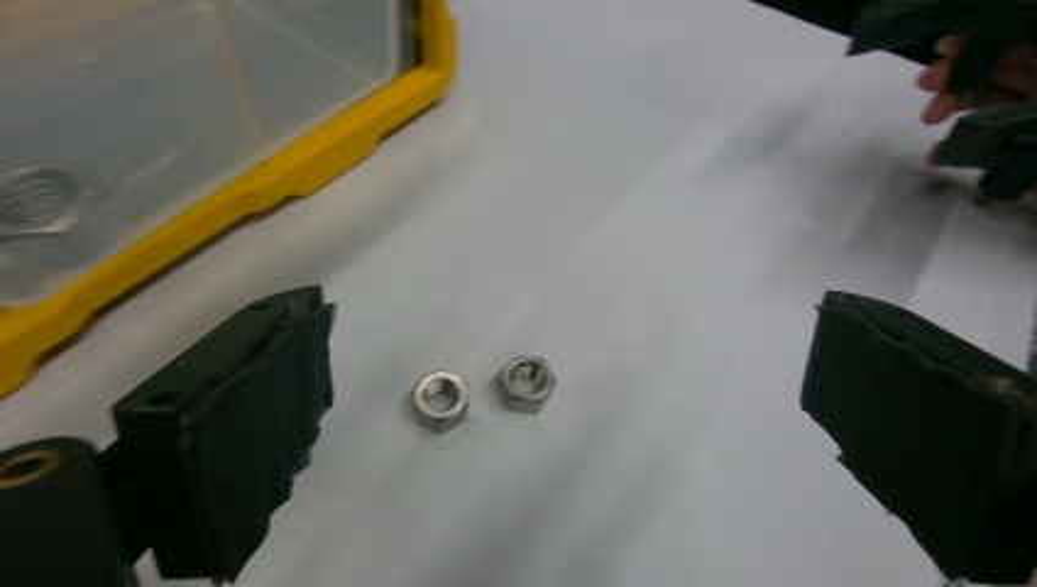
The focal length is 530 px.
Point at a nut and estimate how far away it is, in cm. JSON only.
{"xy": [527, 377], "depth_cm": 22.2}
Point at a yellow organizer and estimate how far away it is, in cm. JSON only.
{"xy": [191, 108], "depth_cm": 21.0}
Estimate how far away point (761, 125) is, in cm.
35.4
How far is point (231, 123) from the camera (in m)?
0.228
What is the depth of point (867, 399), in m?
0.077
